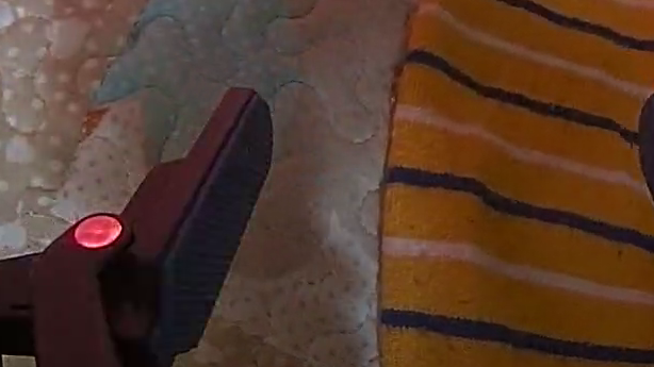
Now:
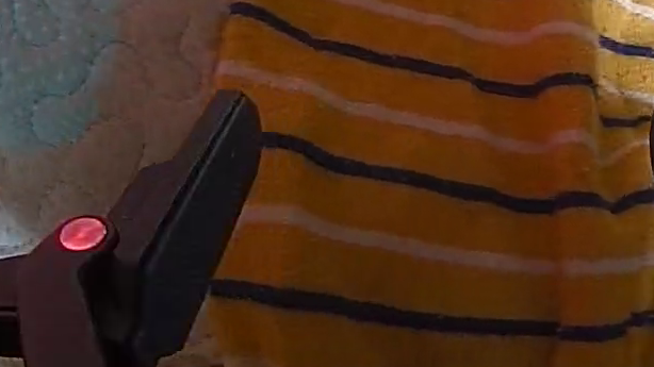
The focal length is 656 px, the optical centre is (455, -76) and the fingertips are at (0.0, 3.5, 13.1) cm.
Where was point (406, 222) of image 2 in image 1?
[563, 260]
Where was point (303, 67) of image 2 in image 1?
[474, 114]
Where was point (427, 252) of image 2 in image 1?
[579, 288]
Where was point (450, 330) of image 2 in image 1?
[593, 358]
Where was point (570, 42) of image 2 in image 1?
out of view
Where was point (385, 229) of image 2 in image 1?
[545, 266]
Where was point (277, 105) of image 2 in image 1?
[453, 149]
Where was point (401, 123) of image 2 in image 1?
[559, 169]
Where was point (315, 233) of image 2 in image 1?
[488, 270]
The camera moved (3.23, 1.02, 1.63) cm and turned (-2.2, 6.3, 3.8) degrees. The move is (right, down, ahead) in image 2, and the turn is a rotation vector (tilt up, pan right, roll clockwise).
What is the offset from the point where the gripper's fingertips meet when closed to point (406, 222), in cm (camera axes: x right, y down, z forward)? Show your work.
Match in image 1: (563, 260)
Lens distortion: too large to triangulate
Estimated depth ≈ 16.5 cm
Right of the camera ≈ -1.3 cm
Down from the camera ≈ 8.1 cm
Offset = (right, down, depth) - fingertips = (-1.3, 8.1, 16.5) - (0.0, 3.5, 13.1) = (-1.3, 4.6, 3.4) cm
If I closed now, would that point be between the fingertips? no
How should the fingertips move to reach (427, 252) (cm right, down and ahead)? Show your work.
Match in image 1: (579, 288)
Lens distortion: too large to triangulate
Estimated depth ≈ 16.2 cm
Right of the camera ≈ -0.7 cm
Down from the camera ≈ 8.9 cm
Offset = (right, down, depth) - fingertips = (-0.7, 8.9, 16.2) - (0.0, 3.5, 13.1) = (-0.7, 5.4, 3.1) cm
If I closed now, would that point be between the fingertips? no
